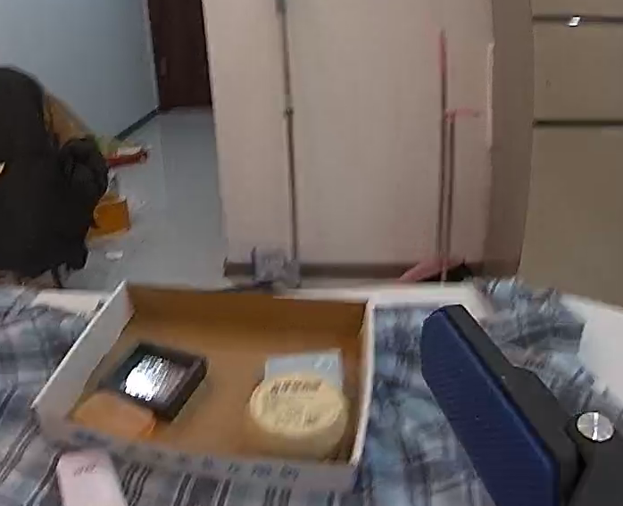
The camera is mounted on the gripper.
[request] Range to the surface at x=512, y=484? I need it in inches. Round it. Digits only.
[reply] 3
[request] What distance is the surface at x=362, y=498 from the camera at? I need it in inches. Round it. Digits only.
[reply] 14
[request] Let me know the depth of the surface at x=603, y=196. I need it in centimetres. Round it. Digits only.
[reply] 130
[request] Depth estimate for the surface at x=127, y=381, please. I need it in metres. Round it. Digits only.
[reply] 0.43
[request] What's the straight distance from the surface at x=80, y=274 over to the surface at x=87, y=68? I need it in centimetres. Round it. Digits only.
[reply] 181
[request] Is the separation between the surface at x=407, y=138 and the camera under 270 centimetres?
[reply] Yes.
